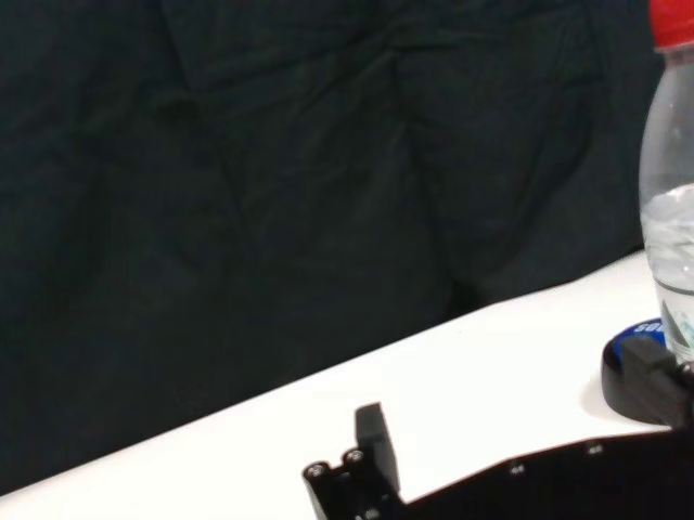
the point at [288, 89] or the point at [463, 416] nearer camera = point at [463, 416]
